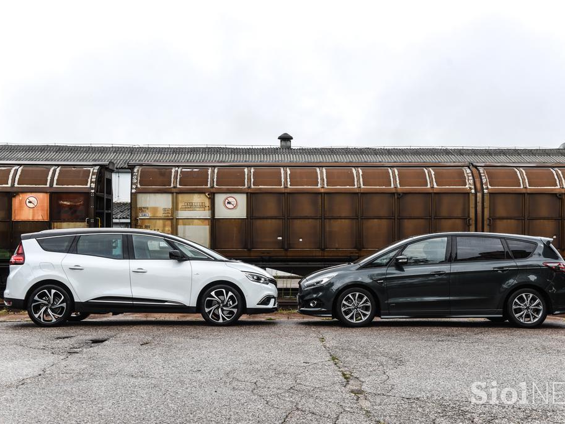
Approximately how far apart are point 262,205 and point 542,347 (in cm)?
777

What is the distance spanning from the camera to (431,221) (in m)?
14.2

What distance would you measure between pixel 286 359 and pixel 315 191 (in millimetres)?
7583

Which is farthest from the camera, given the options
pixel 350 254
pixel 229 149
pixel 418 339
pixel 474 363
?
pixel 229 149

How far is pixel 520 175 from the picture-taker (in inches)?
569

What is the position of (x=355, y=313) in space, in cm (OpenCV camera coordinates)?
(120, 166, 958)

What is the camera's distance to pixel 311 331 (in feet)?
30.0

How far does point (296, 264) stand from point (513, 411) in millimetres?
9350

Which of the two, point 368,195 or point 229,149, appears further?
point 229,149

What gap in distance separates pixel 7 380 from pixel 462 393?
4477mm

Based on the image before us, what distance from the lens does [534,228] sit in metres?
14.2

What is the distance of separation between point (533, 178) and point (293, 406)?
1143cm

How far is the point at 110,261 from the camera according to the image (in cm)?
966

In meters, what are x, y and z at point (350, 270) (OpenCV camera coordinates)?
(1.12, 0.96, 9.66)

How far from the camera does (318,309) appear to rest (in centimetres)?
962

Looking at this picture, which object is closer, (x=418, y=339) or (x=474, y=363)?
(x=474, y=363)

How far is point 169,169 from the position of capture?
14462 mm

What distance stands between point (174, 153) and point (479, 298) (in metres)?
22.2

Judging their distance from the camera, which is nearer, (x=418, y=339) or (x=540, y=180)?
(x=418, y=339)

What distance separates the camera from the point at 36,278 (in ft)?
31.2

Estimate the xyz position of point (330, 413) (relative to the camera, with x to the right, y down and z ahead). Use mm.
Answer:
(397, 1675, 4861)

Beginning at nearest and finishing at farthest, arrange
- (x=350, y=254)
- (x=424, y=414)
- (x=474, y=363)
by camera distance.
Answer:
(x=424, y=414)
(x=474, y=363)
(x=350, y=254)

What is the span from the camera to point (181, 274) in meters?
9.58
